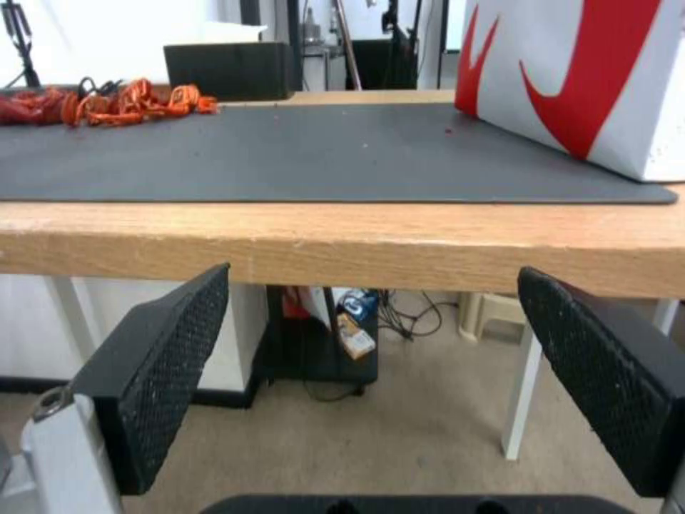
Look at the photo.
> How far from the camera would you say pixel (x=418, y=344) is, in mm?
1429 mm
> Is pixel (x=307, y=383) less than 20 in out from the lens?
nope
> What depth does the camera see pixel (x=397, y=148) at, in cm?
30.3 cm
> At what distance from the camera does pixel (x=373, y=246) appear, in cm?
16.0 cm
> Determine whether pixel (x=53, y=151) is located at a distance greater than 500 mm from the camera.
nope
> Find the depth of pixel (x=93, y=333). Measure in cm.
109.3 cm
